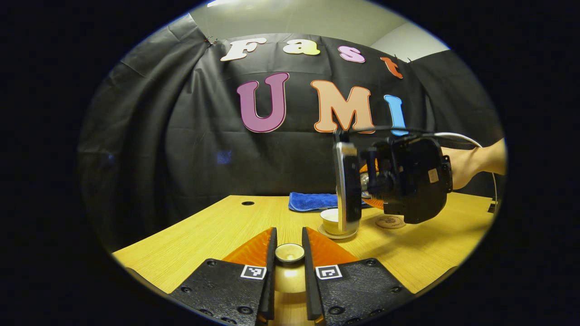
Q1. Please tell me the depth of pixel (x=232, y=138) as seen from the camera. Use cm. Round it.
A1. 65 cm

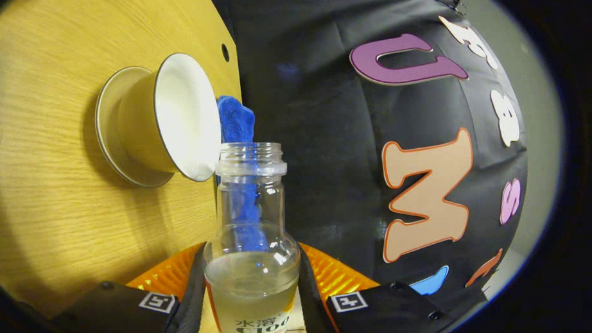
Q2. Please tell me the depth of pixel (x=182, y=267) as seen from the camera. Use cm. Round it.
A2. 9 cm

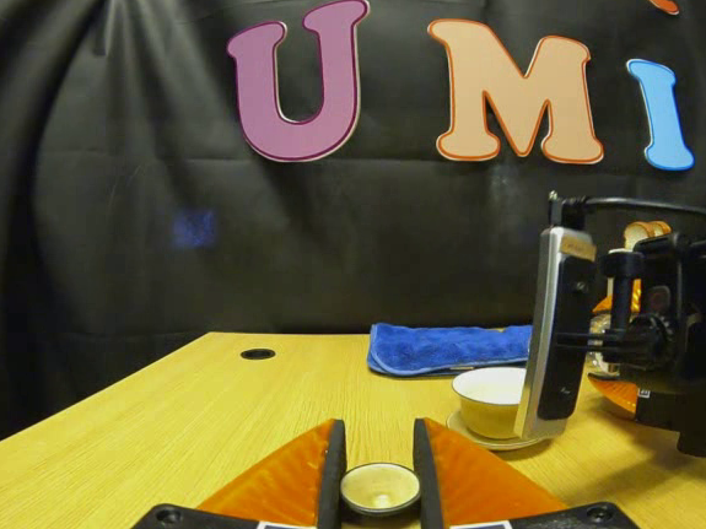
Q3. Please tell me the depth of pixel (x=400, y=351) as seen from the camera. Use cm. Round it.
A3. 47 cm

